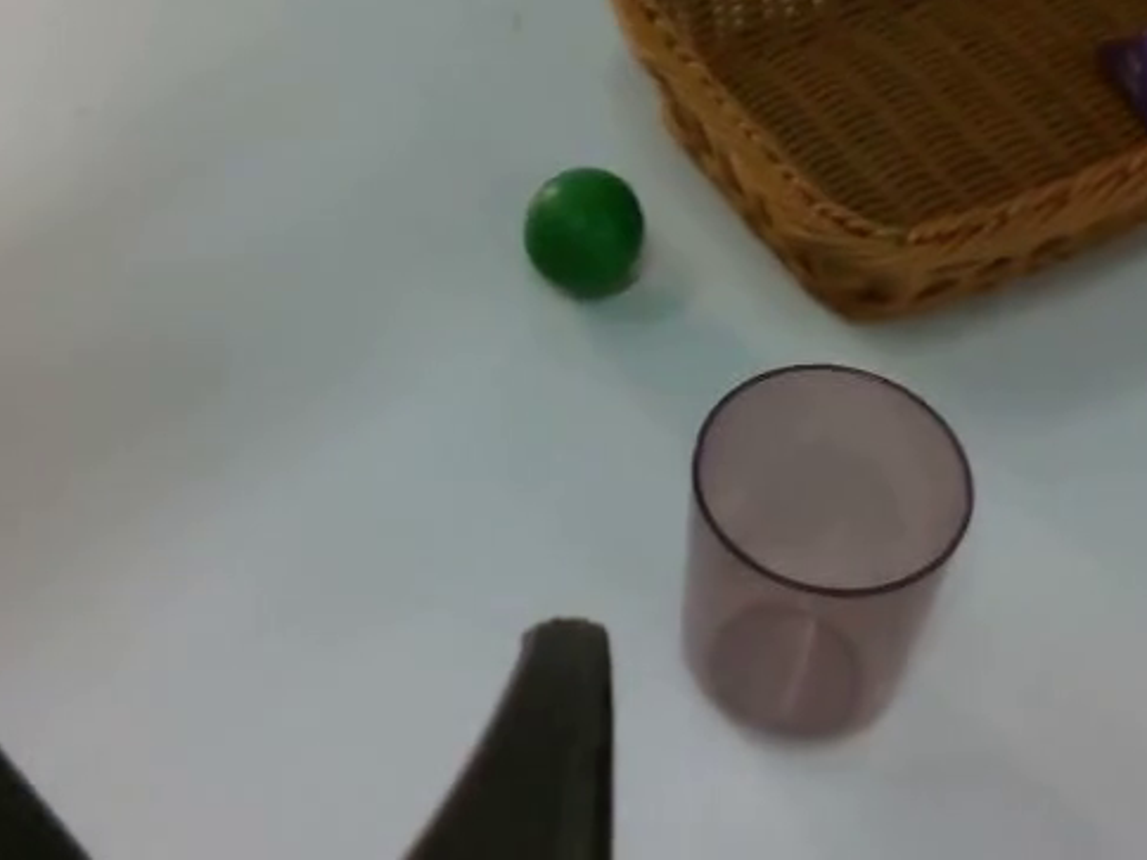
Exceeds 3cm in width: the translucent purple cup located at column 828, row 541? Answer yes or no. Yes
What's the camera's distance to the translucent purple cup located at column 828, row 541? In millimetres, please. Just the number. 413
